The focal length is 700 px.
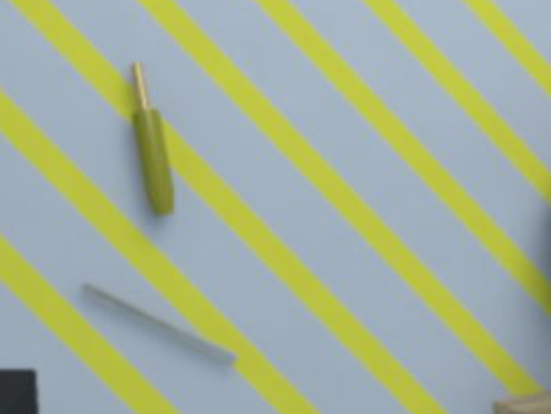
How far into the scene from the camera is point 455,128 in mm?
279

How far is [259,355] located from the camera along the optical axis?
0.257 meters

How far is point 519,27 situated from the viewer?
28.8 cm

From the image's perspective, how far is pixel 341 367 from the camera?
0.264 m

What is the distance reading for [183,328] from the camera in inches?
9.79

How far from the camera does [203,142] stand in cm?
25.6

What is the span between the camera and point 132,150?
250 millimetres

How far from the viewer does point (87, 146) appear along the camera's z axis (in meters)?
0.247

